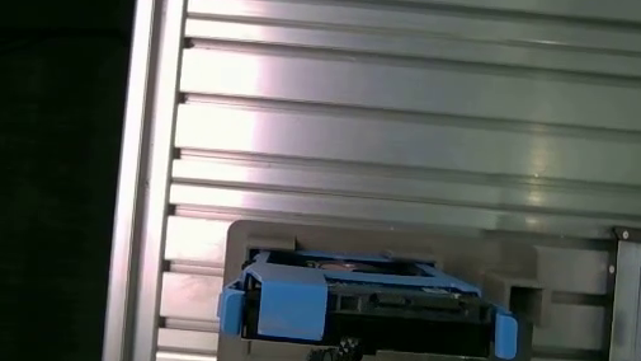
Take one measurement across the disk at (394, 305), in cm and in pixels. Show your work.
Real size ~ 11.4 cm
Edges: (224, 290), (516, 317)
Apparent size = sqrt((516 - 224)**2 + (317 - 290)**2) = 293 px
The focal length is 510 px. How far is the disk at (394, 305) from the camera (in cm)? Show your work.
Distance = focal length * real size / apparent size = 510 * 11.4 / 293 = 19.8 cm
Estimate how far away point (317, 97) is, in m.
0.361
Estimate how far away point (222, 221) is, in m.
0.357
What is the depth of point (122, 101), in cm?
116.2
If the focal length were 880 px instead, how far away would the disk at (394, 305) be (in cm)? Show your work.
Distance = focal length * real size / apparent size = 880 * 11.4 / 293 = 34.2 cm
